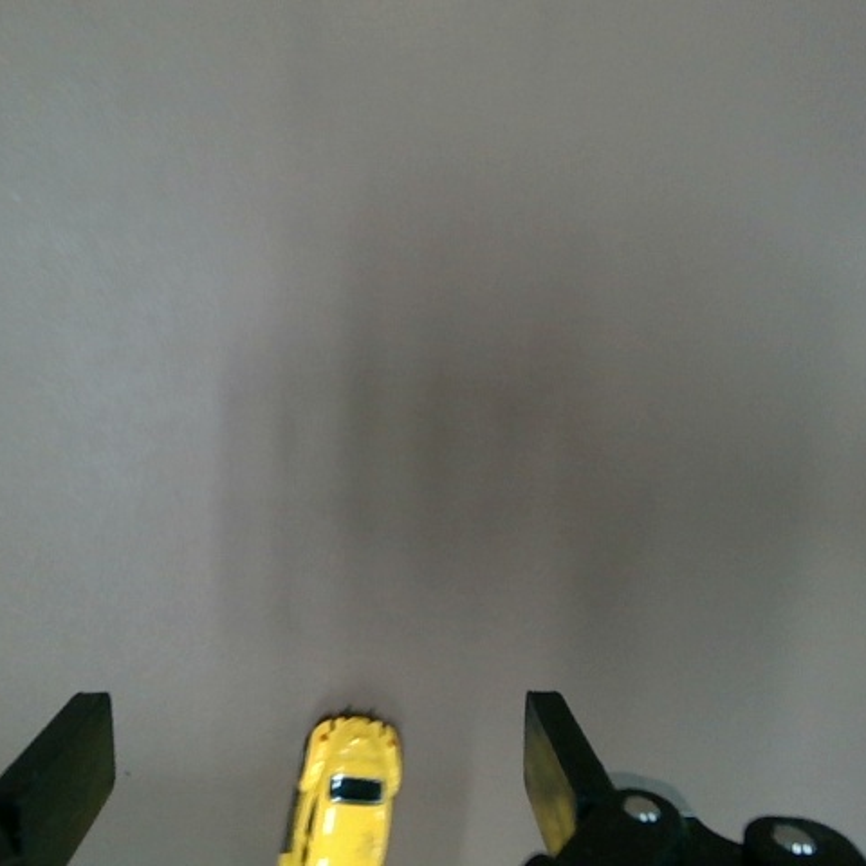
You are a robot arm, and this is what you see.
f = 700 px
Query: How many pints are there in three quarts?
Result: Six pints
Query: Quick one: lateral offset from the jaws to the car at (x=350, y=801)?
Result: For the car at (x=350, y=801): 4 millimeters right.
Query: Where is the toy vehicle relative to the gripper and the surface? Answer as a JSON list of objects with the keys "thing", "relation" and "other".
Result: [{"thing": "toy vehicle", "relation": "on", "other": "surface"}, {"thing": "toy vehicle", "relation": "between", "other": "gripper fingers"}]
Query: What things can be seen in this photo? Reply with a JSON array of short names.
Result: ["yellow toy car", "black gripper fingers", "plain grey surface"]
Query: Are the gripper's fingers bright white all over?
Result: No, the gripper's fingers are mostly black.
Query: Depth reading at the car at (x=350, y=801)?
Result: The car at (x=350, y=801) sits about 304 millimeters away.
